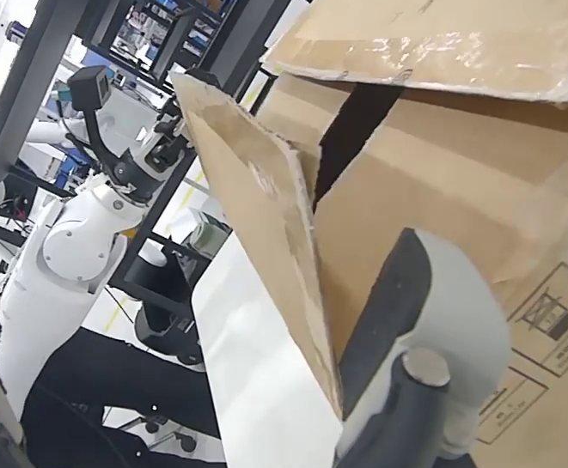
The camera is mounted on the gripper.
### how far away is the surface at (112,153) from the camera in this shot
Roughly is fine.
The surface at (112,153) sits about 434 mm away.

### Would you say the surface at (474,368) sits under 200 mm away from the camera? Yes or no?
yes

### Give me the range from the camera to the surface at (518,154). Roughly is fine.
Depth: 161 mm.

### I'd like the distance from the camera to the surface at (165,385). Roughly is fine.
Approximately 1114 mm.

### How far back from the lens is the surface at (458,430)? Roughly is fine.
It's 87 mm away.

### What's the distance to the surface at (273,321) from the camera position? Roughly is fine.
I'd say 512 mm.

